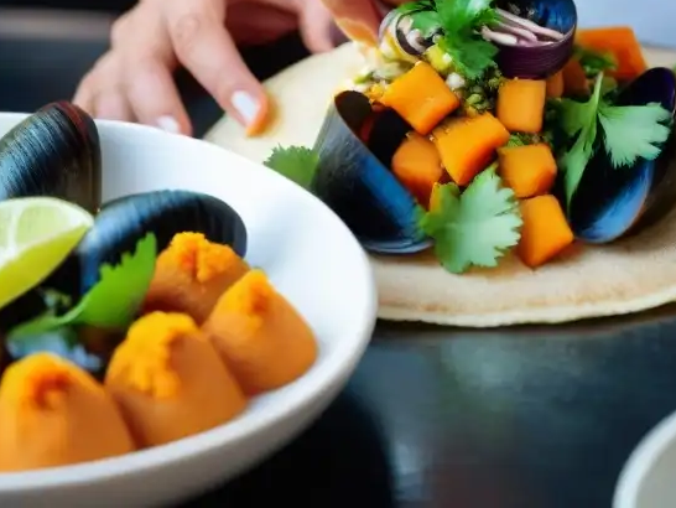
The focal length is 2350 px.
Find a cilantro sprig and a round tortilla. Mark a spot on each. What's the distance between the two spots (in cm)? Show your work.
Cilantro sprig: at (104, 296), depth: about 70.3 cm
Round tortilla: at (581, 274), depth: about 82.5 cm
Gap in the image plane: about 14.6 cm
Depth gap = 82.5 - 70.3 = 12.2 cm
Distance = sqrt(gap in the image plane^2 + depth gap^2) = sqrt(14.6^2 + 12.2^2) = 19.0 cm
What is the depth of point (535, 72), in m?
0.876
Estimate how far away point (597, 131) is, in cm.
86.2
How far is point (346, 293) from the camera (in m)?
0.744
